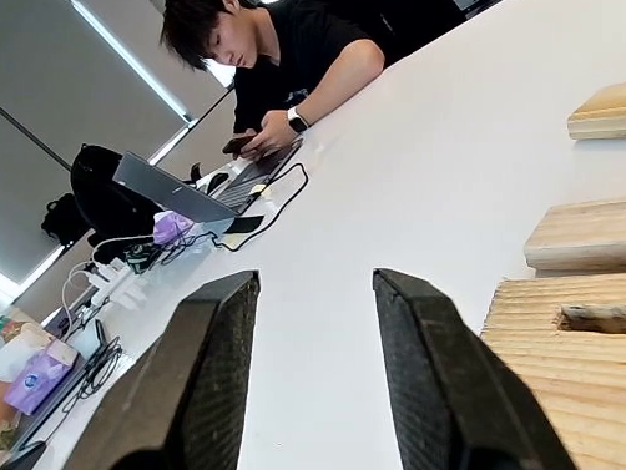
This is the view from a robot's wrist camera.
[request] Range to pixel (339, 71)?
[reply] About 82.7 cm from the camera.
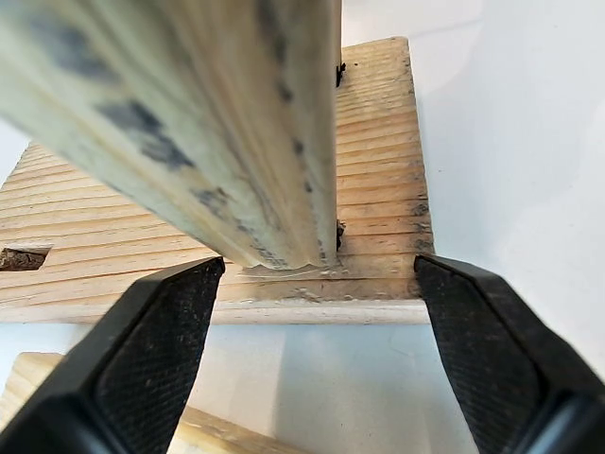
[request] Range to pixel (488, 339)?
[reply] About 6.2 cm from the camera.
